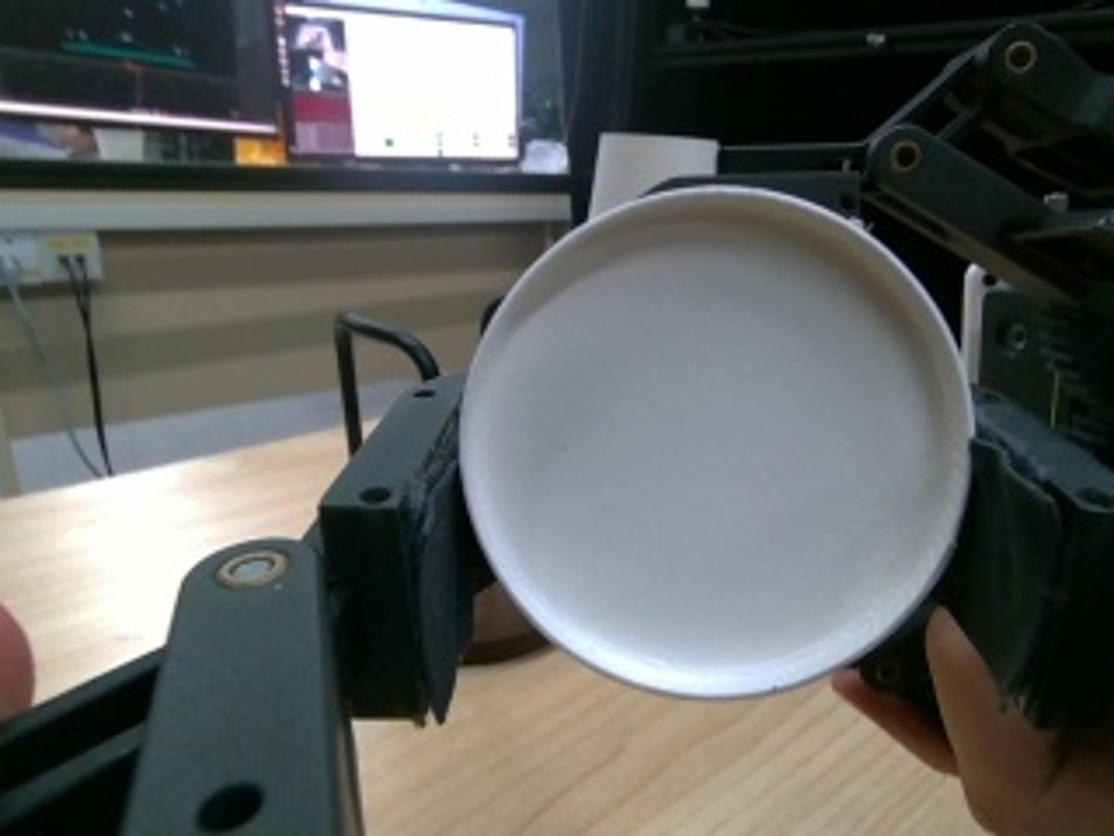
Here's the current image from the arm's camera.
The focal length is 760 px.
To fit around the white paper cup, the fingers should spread 6 cm.
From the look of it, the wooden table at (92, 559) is 35 cm from the camera.
